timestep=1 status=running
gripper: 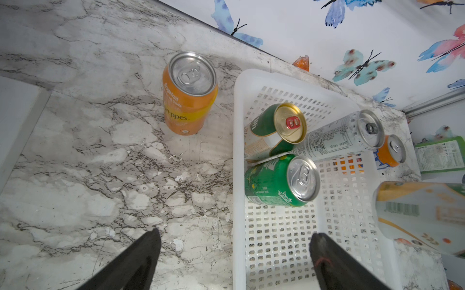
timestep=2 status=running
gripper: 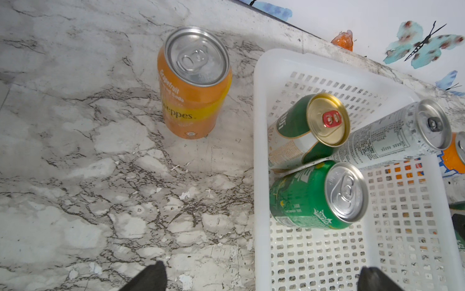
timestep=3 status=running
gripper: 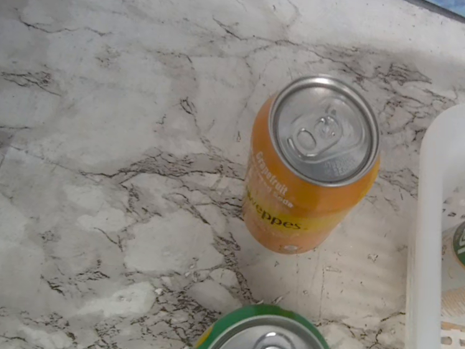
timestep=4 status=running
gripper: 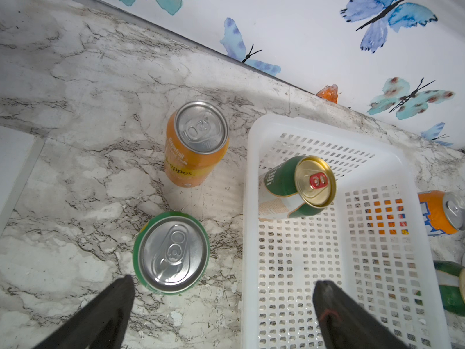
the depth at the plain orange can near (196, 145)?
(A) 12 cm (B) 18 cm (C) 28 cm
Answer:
(B)
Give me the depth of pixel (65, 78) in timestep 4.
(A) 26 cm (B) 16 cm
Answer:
(A)
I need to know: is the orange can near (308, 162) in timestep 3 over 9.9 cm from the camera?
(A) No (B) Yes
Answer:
(B)
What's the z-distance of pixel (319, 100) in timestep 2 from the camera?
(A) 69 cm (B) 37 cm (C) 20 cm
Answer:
(C)
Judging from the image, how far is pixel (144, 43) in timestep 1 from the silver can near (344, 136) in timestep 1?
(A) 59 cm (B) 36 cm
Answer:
(B)
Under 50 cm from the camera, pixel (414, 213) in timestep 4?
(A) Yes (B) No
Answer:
(A)
